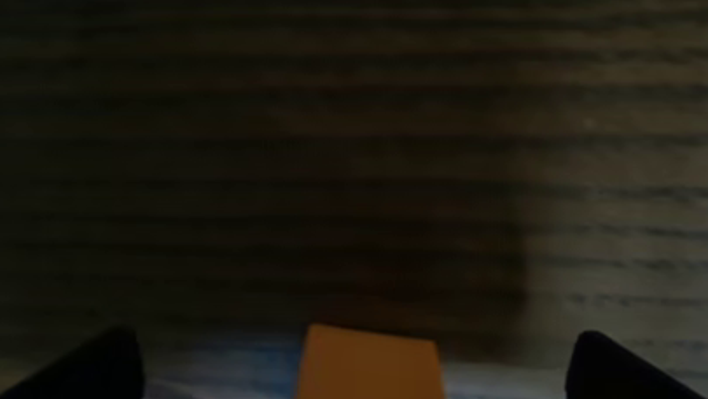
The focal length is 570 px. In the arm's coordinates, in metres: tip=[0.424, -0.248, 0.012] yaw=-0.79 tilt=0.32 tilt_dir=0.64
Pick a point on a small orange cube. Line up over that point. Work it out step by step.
Small orange cube: at (369, 398)
Where the gripper would land: (349, 365)
Error right in the image ≈ 0.004 m
Error up in the image ≈ -0.002 m
Image right, in the arm's axes = (cos(yaw), sin(yaw)) = (cos(-0.79), sin(-0.79)) = (0.704, -0.710)
Image up, in the arm's axes = (-sin(yaw), cos(yaw)) = (0.710, 0.704)
Move = error right × image right + error up × image up = 0.004 × (0.704, -0.710) + (-0.002) × (0.710, 0.704) = (0.001, -0.004) m
New position = tip + move = (0.424, -0.248) + (0.001, -0.004) = (0.425, -0.252) m
Distance to move = √(0.001² + (-0.004)²) = 0.004 m
Lined up before the move (within 0.02 m)? 0.004 < 0.02, so yes
